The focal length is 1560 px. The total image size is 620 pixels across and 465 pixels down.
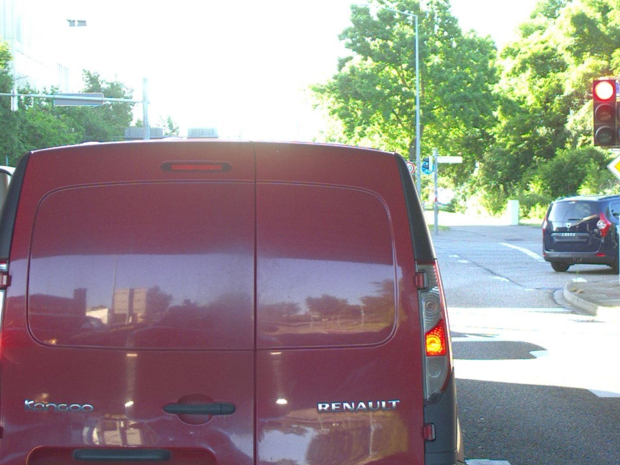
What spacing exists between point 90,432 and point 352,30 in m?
71.7

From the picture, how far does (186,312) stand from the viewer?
5060 millimetres

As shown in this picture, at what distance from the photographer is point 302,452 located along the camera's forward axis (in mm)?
5104

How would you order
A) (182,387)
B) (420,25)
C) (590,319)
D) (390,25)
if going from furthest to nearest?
(420,25)
(390,25)
(590,319)
(182,387)

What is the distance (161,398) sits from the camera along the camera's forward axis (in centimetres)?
505

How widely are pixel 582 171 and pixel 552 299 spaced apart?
54462mm

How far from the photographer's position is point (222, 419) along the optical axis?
5.04 m

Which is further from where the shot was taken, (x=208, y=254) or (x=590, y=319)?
(x=590, y=319)

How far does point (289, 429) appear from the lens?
16.6ft

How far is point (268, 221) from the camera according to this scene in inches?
201

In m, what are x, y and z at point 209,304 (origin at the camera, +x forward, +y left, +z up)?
(5.07, 0.33, -0.23)

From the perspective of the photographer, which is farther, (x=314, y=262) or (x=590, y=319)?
(x=590, y=319)

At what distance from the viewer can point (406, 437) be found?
514cm

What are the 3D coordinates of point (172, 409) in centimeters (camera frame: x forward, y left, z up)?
(507, 45, -57)

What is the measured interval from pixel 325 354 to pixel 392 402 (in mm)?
276

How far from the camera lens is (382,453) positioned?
5.12 m

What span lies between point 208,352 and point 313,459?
49cm

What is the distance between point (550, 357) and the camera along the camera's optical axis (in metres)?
16.0

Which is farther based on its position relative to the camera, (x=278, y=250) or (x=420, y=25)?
(x=420, y=25)

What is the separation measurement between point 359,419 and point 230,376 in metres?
0.45

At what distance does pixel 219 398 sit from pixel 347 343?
1.50 feet

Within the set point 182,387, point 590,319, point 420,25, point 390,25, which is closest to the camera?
point 182,387

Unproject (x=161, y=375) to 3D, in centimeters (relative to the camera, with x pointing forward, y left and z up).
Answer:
(504, 48, -46)
